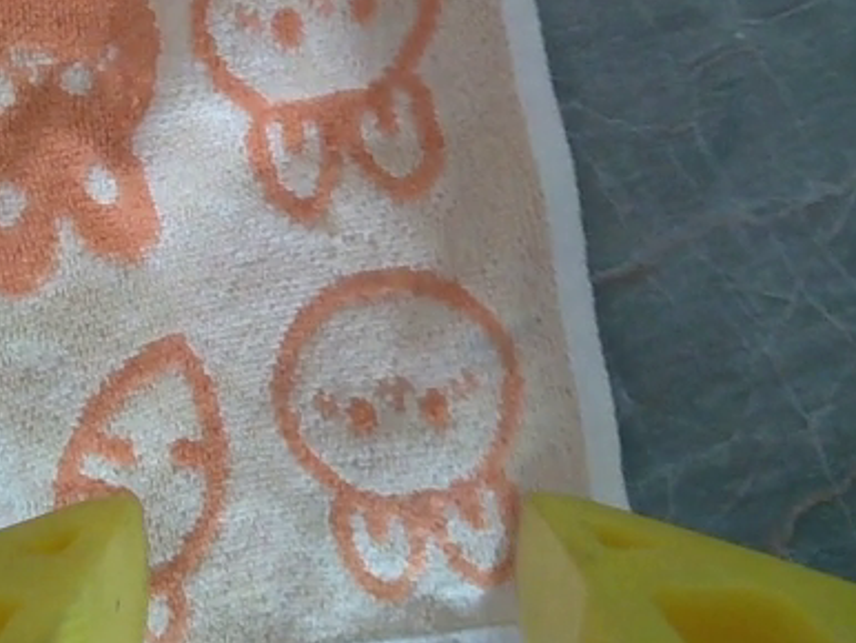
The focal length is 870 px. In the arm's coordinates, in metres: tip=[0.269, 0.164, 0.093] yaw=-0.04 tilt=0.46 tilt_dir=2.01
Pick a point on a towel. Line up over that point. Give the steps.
Towel: at (167, 176)
Where the gripper would land: (420, 372)
Gap right in the picture ≈ -0.050 m
Gap up in the picture ≈ 0.039 m
Picture right, in the arm's axes = (cos(yaw), sin(yaw)) = (cos(-0.04), sin(-0.04)) = (0.999, -0.040)
Picture up, in the arm's axes = (-sin(yaw), cos(yaw)) = (0.040, 0.999)
Move = gap right × picture right + gap up × picture up = -0.050 × (0.999, -0.040) + 0.039 × (0.040, 0.999) = (-0.048, 0.041) m
Goal = tip + move = (0.269, 0.164) + (-0.048, 0.041) = (0.221, 0.205) m
Length of the move = √((-0.048)² + 0.041²) = 0.063 m
Already lined up (within 0.02 m)? 0.063 ≥ 0.02, so no
